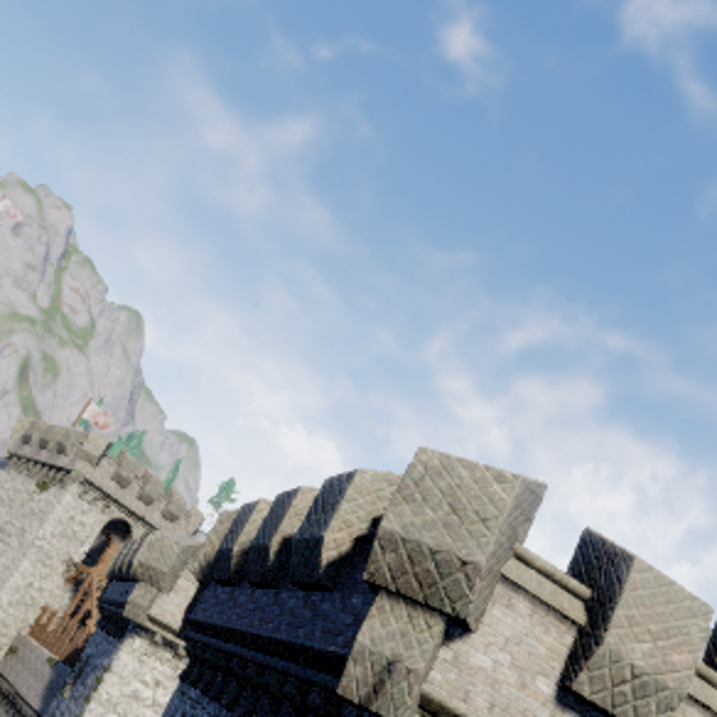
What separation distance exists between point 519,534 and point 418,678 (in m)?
2.24

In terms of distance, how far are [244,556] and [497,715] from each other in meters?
7.70

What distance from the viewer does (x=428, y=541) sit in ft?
29.6

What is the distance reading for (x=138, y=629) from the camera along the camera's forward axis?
1033 inches

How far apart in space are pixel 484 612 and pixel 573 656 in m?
1.28

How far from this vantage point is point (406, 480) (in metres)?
9.60

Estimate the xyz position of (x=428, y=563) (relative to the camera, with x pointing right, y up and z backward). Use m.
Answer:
(0.79, -2.45, -8.96)

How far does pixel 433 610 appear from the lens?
29.0 ft

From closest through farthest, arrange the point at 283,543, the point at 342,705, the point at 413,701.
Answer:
1. the point at 413,701
2. the point at 342,705
3. the point at 283,543

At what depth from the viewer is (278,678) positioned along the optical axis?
443 inches

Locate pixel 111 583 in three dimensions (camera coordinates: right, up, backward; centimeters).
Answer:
(-1154, -1072, -3475)

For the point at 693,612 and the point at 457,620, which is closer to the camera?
the point at 457,620

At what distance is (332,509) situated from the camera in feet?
37.3

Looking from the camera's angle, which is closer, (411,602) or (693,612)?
(411,602)

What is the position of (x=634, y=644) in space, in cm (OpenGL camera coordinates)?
(327, -349, -929)

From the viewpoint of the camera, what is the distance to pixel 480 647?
904 centimetres

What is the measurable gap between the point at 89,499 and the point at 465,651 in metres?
46.1

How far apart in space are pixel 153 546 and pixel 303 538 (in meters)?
16.9

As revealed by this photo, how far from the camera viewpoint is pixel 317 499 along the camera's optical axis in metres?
12.3

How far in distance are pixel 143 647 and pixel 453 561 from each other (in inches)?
821

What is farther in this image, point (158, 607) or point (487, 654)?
point (158, 607)

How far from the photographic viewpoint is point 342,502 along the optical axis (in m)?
11.3

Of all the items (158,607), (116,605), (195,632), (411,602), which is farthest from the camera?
(116,605)
